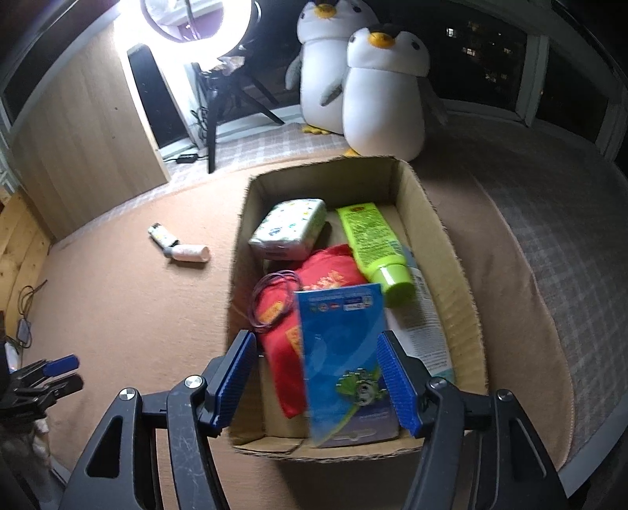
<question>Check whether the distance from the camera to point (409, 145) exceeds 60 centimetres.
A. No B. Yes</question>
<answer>A</answer>
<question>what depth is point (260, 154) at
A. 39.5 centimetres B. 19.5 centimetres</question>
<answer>A</answer>
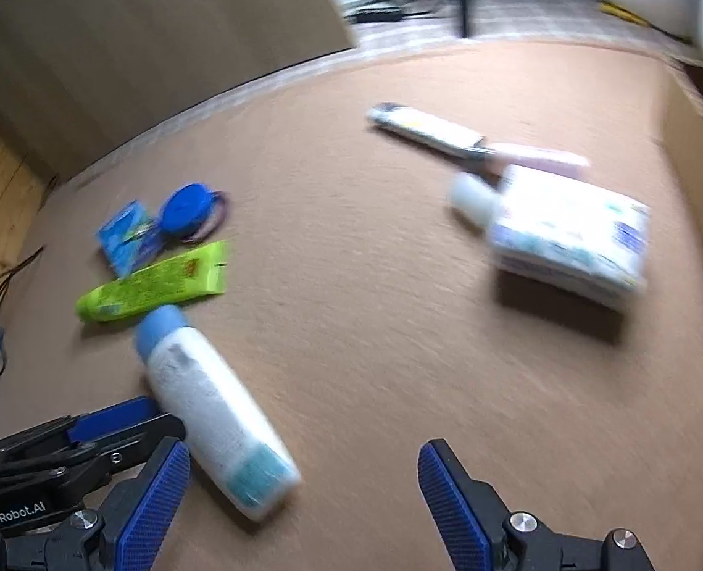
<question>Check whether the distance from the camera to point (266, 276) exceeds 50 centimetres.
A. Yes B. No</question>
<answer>B</answer>
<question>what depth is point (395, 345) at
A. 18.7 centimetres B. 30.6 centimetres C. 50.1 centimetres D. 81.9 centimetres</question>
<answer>A</answer>
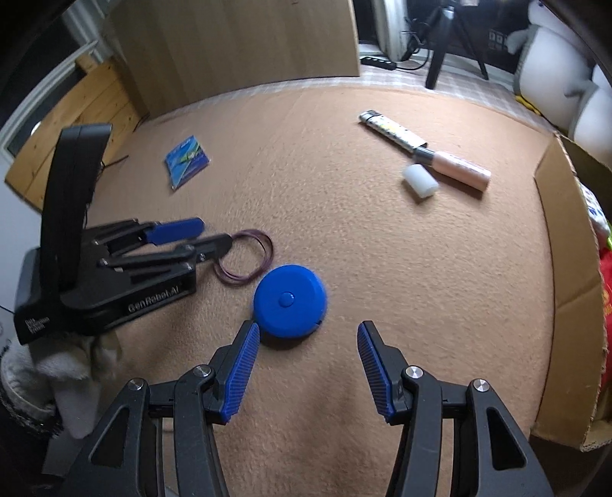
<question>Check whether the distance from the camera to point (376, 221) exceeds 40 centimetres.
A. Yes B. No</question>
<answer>B</answer>
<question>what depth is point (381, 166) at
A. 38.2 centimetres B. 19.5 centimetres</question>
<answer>B</answer>
